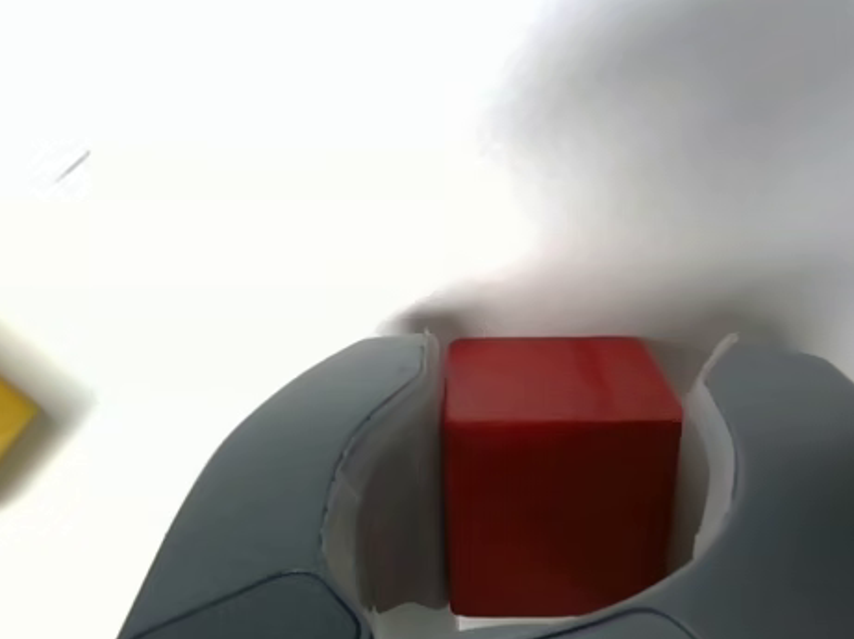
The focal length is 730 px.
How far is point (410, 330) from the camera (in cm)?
15.2
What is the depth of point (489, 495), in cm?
11.7
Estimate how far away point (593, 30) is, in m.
0.127
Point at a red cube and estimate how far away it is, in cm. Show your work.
Position in the image: (562, 426)
Opposite edges: (445, 476), (675, 476)
Apparent size = 675 - 445 = 230 px
Real size ≈ 3.6 cm
Distance = focal length × real size / apparent size = 730 × 3.6 / 230 = 11.4 cm
